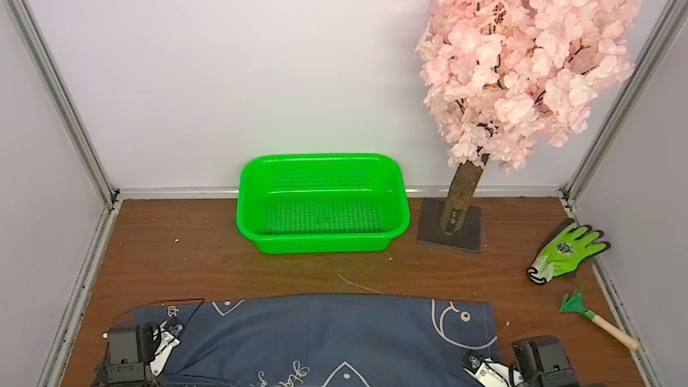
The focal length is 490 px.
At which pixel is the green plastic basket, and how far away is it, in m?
(298, 203), 1.211 m
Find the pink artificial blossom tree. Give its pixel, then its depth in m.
(535, 2), 0.661 m
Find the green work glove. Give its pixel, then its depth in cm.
(576, 243), 110.9 cm
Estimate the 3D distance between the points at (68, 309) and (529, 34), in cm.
104.1
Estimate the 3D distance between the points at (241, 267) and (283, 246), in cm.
11.1
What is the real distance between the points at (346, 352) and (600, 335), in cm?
50.8
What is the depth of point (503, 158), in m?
0.882
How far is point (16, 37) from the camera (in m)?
0.907
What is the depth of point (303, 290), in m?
1.062
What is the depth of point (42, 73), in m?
0.970
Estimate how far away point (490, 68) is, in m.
0.728
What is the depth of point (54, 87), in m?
1.004
